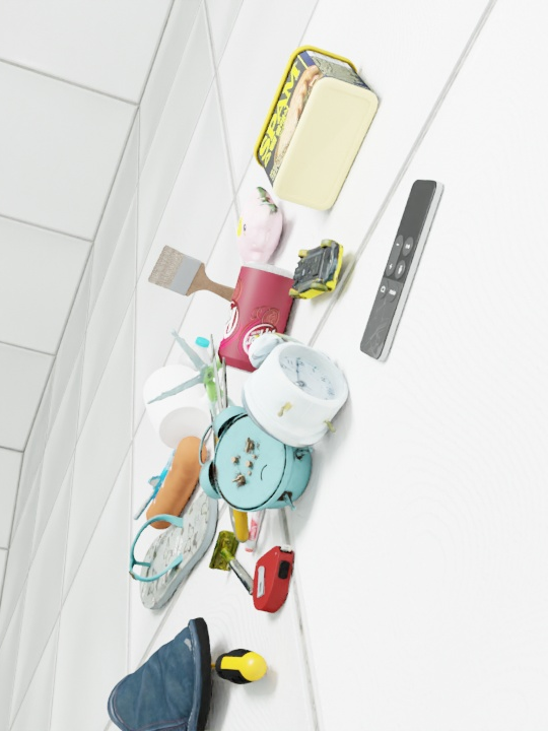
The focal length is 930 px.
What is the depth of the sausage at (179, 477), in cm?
118.3
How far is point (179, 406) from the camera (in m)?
1.147
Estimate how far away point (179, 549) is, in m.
1.123
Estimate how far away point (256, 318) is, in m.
0.956
